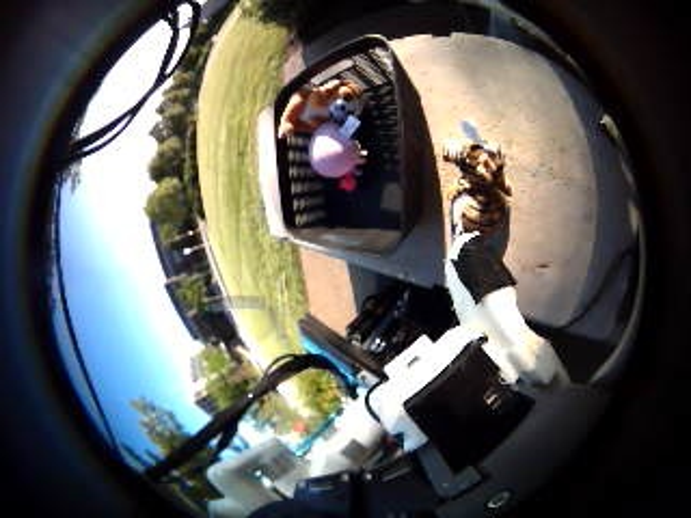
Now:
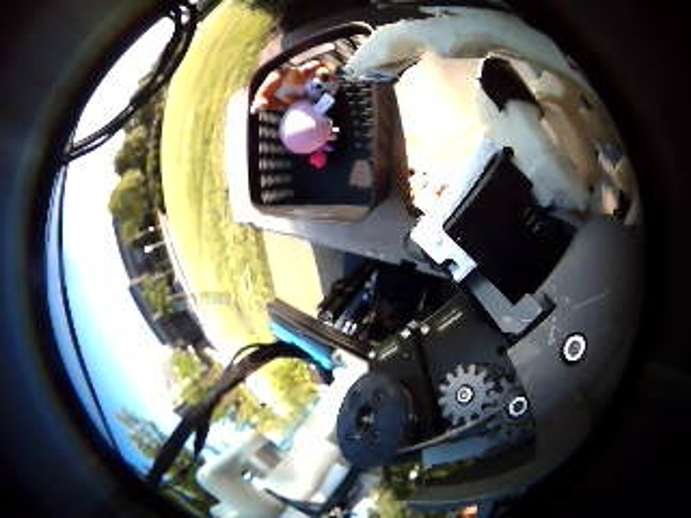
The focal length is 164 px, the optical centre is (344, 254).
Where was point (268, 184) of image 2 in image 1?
[301, 207]
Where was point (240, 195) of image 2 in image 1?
[274, 214]
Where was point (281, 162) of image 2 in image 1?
[313, 185]
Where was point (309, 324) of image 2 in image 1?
[338, 344]
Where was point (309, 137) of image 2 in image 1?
[338, 161]
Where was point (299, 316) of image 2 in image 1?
[329, 334]
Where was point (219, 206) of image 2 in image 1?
[256, 216]
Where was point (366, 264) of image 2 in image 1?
[399, 282]
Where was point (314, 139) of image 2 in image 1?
[342, 163]
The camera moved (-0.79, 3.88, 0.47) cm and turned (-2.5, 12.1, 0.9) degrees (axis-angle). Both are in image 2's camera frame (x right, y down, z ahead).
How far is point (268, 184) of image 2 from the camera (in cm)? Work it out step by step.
Match in image 1: (301, 207)
Lens distortion: too large to triangulate
Estimated depth ≈ 36.4 cm
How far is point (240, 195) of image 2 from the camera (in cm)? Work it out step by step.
Match in image 1: (274, 214)
Lens distortion: too large to triangulate
Estimated depth ≈ 59.2 cm
